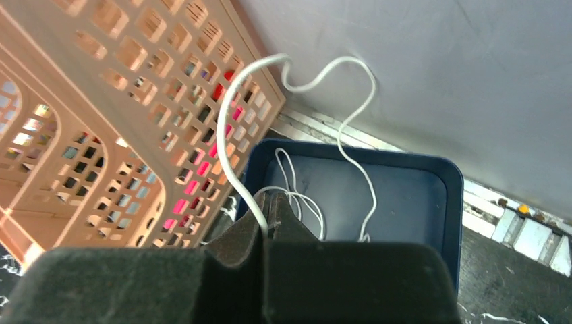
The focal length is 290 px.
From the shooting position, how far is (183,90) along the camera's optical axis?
212mm

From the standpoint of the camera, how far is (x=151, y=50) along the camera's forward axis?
174 millimetres

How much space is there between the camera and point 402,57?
0.17 meters

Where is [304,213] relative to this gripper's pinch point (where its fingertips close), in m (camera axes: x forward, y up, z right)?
(0.152, -0.032, 0.026)

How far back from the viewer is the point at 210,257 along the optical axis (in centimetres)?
3.8

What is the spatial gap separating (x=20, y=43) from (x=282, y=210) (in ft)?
0.66

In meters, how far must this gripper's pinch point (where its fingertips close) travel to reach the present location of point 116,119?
0.10

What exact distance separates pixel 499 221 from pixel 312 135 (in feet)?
0.67

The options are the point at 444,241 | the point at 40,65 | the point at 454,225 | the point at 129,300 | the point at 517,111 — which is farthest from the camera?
the point at 444,241

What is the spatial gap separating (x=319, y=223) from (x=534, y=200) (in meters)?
0.20

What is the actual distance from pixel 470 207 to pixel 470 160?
0.168 ft

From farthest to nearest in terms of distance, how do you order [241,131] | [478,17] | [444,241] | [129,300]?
[241,131], [444,241], [478,17], [129,300]

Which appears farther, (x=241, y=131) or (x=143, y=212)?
(x=143, y=212)

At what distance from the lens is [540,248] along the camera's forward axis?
0.832 ft

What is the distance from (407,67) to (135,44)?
163 mm

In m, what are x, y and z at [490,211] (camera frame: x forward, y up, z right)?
(0.274, -0.044, 0.193)

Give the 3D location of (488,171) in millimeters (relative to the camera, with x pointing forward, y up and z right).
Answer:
(258, -6, 179)

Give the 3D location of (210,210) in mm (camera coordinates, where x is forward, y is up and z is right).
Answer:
(319, -49, -83)

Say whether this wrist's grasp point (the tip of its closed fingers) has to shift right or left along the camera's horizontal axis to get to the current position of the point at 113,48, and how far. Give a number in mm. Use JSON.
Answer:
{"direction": "left", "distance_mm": 84}

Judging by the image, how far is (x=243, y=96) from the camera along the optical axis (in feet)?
0.91

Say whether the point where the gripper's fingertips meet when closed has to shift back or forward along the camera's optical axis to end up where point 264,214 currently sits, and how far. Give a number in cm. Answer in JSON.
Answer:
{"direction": "back", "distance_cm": 4.1}

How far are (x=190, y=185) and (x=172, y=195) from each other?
1.36 inches

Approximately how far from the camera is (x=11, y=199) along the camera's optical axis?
13.01 inches

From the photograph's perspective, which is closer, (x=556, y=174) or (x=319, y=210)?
(x=556, y=174)

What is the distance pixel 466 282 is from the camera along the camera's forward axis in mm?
257

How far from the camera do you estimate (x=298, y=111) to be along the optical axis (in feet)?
1.16

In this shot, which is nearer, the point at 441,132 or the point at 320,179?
the point at 441,132
